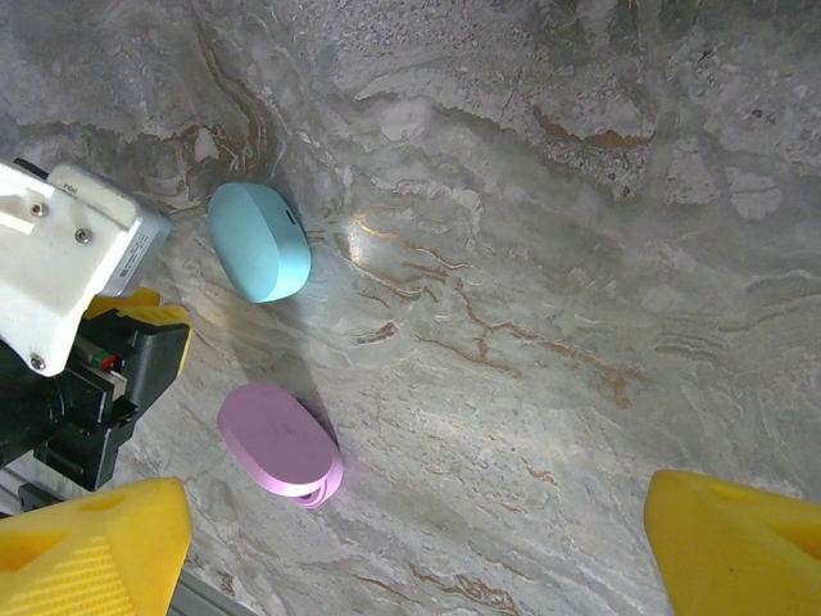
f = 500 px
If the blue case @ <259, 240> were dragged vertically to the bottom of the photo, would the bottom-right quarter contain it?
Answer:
No.
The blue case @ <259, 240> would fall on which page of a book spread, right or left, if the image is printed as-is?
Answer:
Left.
